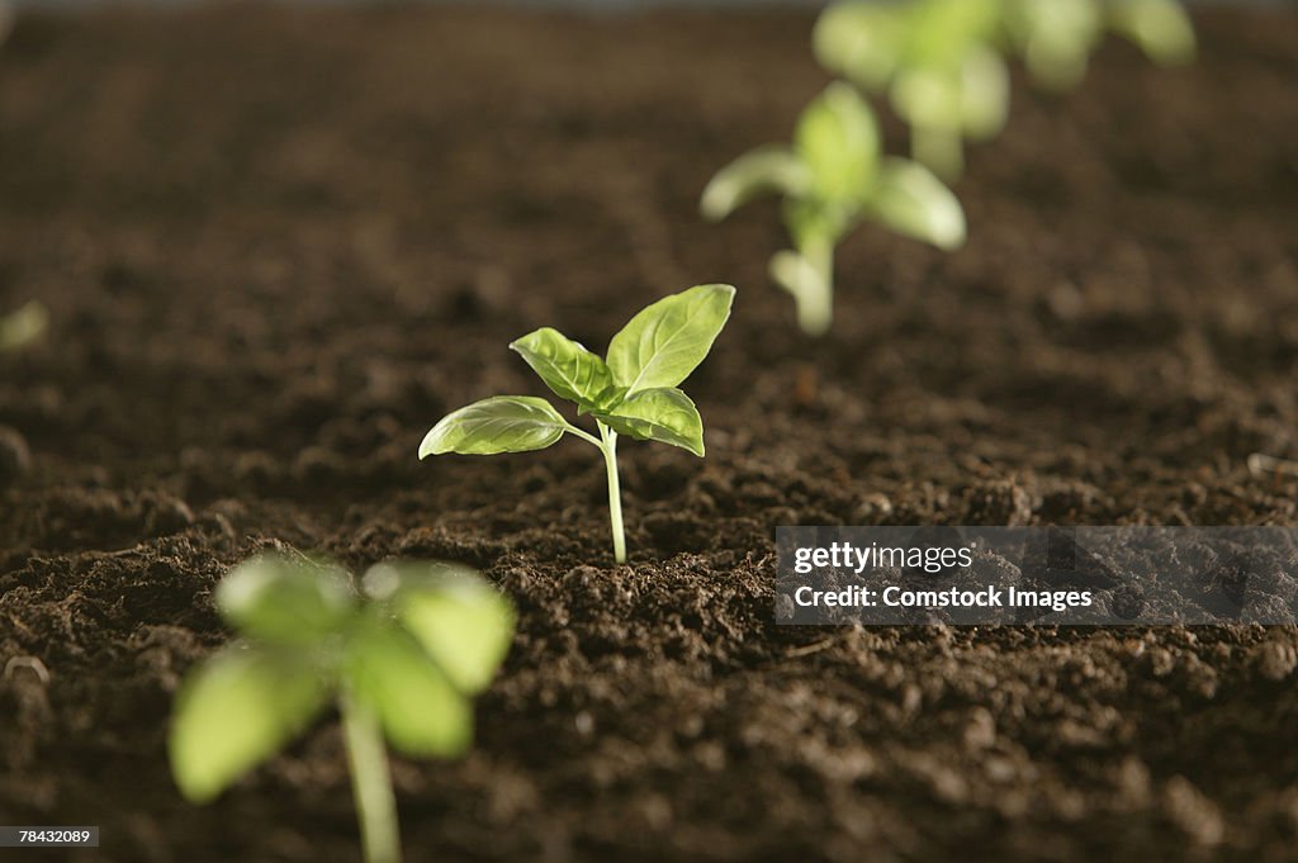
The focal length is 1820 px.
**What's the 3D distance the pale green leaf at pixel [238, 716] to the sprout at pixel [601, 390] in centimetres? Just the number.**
11.5

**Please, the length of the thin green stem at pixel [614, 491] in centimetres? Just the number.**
3.0

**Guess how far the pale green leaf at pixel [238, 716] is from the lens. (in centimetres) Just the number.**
30.4

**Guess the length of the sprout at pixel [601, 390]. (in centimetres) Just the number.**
7.1

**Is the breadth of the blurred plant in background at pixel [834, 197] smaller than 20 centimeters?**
yep

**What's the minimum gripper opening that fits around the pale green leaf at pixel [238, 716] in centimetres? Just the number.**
1.9

